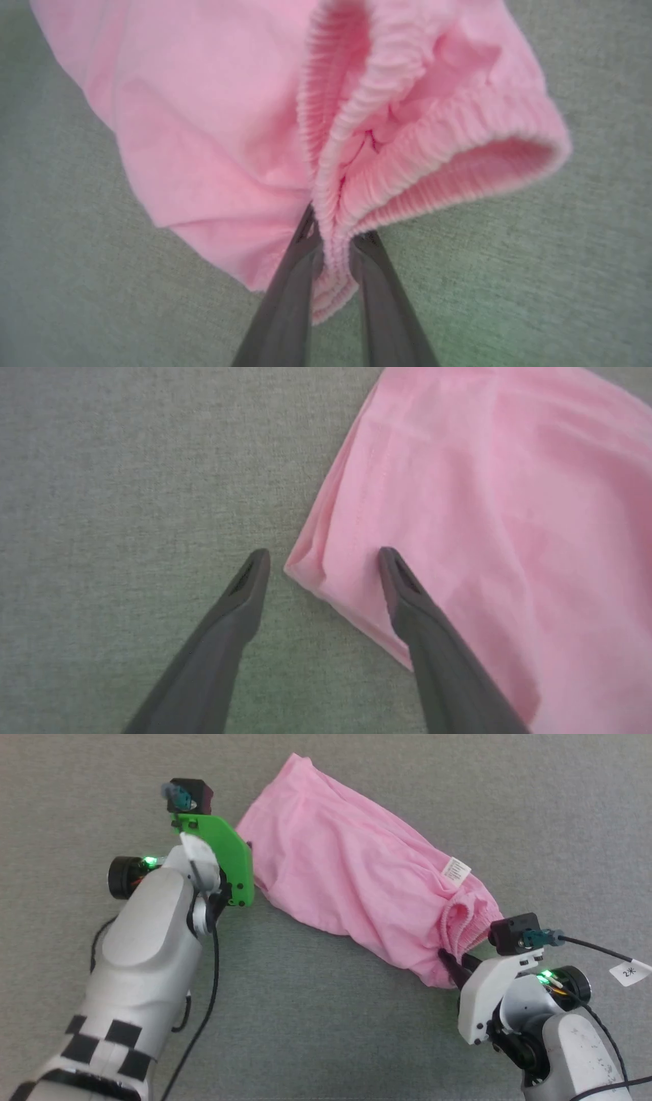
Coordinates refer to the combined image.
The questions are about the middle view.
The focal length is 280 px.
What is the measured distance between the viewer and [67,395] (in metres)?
0.118

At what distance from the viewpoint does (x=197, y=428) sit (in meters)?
0.119

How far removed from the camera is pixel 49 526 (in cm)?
10.9

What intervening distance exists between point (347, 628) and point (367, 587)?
0.018m

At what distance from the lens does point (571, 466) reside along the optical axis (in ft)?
0.442

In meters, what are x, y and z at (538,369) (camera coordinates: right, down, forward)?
(0.111, -0.095, 0.140)

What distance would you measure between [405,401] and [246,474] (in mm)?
83

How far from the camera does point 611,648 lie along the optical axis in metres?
0.122

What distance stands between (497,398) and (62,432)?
208mm

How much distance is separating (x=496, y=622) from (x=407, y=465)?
7.5cm

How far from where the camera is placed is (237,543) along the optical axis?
11.4 cm

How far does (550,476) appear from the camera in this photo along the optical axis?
0.133 meters

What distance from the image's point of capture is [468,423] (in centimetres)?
13.0

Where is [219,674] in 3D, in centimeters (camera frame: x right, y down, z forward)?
(-2.6, 2.9, 6.6)

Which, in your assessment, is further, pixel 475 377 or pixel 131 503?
pixel 475 377

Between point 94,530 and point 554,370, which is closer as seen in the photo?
point 94,530
